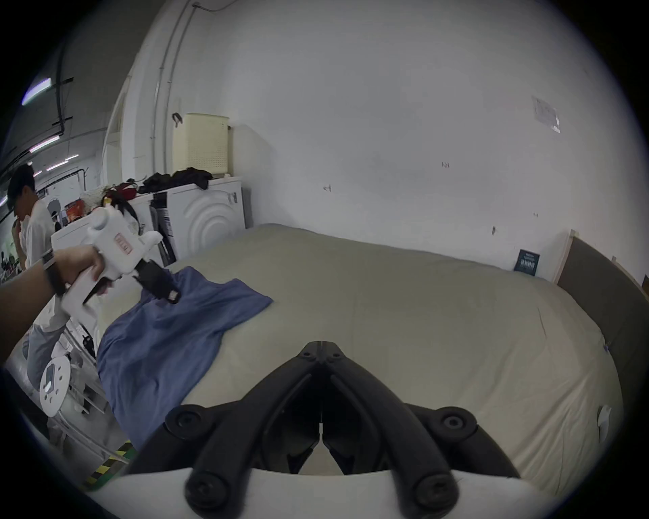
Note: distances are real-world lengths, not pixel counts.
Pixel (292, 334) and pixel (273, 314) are 0.090 m apart.
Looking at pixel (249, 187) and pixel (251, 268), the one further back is pixel (249, 187).
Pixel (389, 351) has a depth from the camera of 0.376 m.
